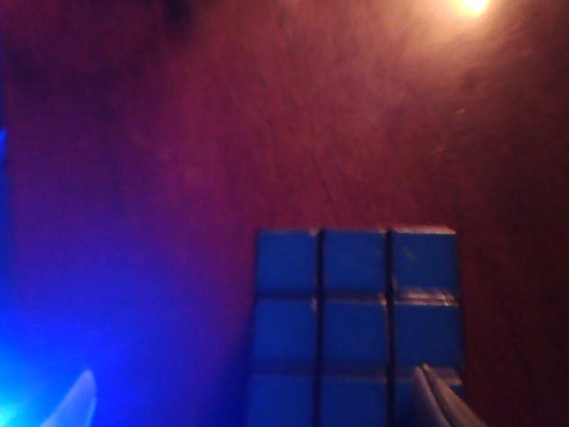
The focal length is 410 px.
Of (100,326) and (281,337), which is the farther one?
(100,326)

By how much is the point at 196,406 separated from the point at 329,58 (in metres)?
0.164

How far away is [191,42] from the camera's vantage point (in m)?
0.207

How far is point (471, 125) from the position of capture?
0.180 metres

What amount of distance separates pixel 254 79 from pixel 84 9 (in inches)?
4.02

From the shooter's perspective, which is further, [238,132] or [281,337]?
[238,132]

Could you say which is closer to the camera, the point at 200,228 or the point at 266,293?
the point at 266,293

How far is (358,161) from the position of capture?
183mm

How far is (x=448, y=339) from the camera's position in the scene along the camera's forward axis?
0.354ft

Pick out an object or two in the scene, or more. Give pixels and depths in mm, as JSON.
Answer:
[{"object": "cube", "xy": [355, 322], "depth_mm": 112}]

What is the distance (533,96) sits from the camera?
0.588ft

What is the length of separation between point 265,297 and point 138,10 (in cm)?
17.6

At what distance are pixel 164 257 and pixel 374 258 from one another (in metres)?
0.105

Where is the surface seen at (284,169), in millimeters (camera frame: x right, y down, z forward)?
(0, -20, 187)

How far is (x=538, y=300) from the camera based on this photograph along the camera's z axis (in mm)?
162

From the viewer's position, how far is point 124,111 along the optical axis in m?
0.204

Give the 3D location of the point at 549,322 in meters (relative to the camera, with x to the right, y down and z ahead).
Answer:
(0.103, 0.042, 0.159)

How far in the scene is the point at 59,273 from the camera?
0.190 metres
